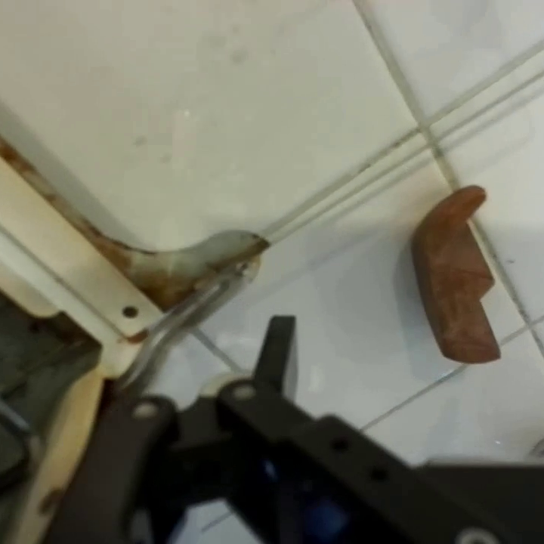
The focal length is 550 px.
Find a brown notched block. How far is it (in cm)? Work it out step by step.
Pixel: (453, 274)
Edge pixels: (446, 197), (462, 362)
Size in the image = √((462 - 446)² + (362 - 197)²) = 166 px
Physical size ≈ 6.5 cm
Distance from the camera = focal length · physical size / size in the image = 550 · 6.5 / 166 = 21.5 cm
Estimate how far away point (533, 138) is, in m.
0.20
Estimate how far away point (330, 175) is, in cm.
19.2
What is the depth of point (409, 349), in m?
0.24
